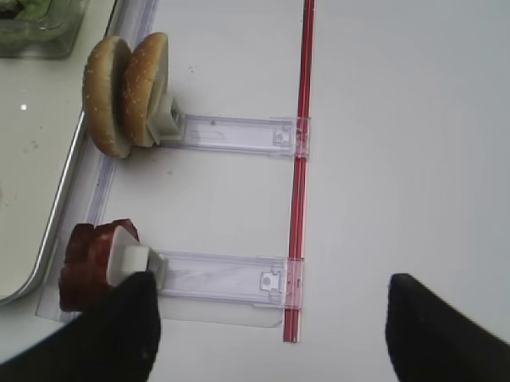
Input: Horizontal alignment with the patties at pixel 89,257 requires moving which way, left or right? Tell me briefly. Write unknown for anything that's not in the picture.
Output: Left, that's it.
